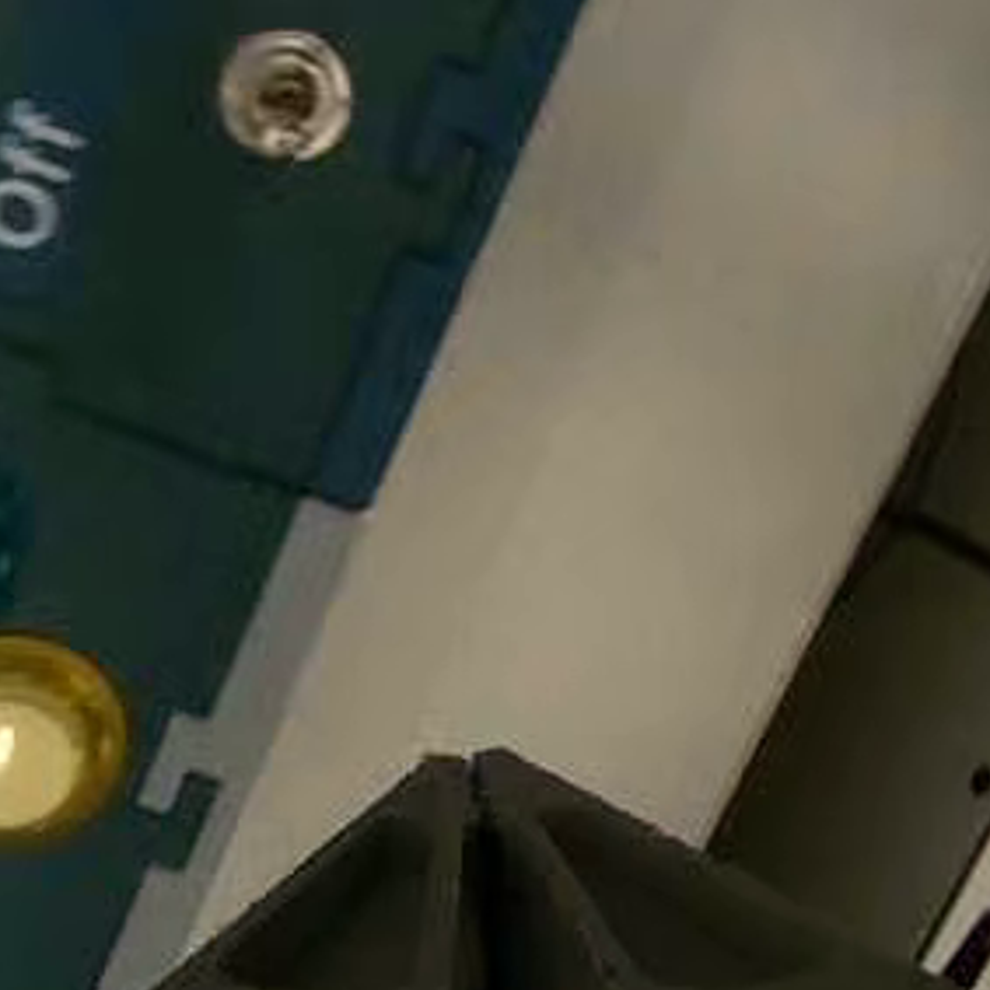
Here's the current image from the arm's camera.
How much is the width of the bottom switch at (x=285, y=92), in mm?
Around 18 mm

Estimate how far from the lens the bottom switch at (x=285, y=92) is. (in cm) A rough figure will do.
Around 20 cm

